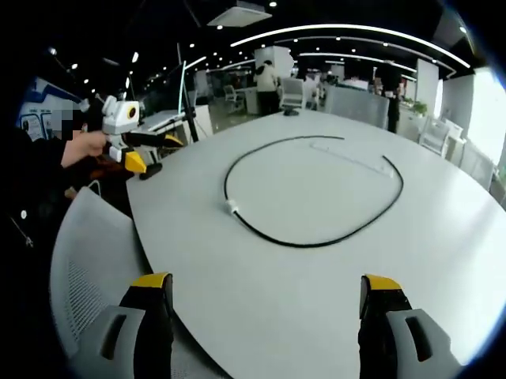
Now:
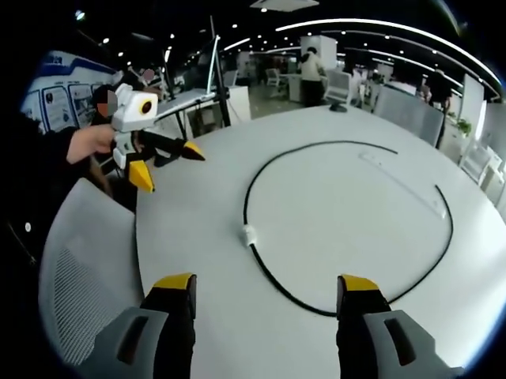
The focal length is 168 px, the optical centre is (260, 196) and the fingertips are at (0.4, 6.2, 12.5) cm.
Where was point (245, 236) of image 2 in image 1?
[228, 207]
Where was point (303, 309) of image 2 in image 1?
[286, 247]
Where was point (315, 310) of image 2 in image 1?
[295, 245]
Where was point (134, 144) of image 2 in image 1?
[125, 143]
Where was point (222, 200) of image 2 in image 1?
[205, 189]
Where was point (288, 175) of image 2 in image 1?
[255, 166]
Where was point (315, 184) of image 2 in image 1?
[276, 169]
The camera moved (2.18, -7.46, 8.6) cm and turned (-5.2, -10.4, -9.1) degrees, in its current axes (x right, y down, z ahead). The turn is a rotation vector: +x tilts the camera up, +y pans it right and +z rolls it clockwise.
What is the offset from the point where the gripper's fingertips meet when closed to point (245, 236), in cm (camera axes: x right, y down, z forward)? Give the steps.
Match in image 1: (228, 207)
Lens distortion: small
Without the rotation = (228, 207) rotated by (5.2, 10.4, 9.1) degrees = (259, 189)
Disparity in y = 189 - 236 = -47 px
Pixels from centre = 189 - 196 = -7 px
Depth = (focal length * move down - pixels from centre * move ahead) / disparity = (168 * (-7.46) - (-7) * 8.6) / (-47) = (-1253.28 - (-60.2)) / (-47) = -1193.08 / (-47) = 25.4 cm
Right of the camera = (x - centre x) * depth / focal length = (245 - 260) * 25.4 / 168 = -2.3 cm
Down from the camera = (y - centre y) * depth / focal length = (236 - 196) * 25.4 / 168 = 6.0 cm
From the fingertips = (right, down, depth) - fingertips = (-2.3, 6.0, 25.4) - (0.4, 6.2, 12.5) = (-2.7, -0.2, 12.9) cm
Would closing now pinch that exact spot? no
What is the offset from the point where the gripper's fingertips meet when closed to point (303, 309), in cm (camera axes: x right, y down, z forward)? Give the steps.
Match in image 1: (286, 247)
Lens distortion: too large to triangulate
Estimated depth ≈ 17.0 cm
Right of the camera ≈ 5.4 cm
Down from the camera ≈ 14.1 cm
From the fingertips = (right, down, depth) - fingertips = (5.4, 14.1, 17.0) - (0.4, 6.2, 12.5) = (5.0, 7.9, 4.5) cm
Would closing now pinch that exact spot? no
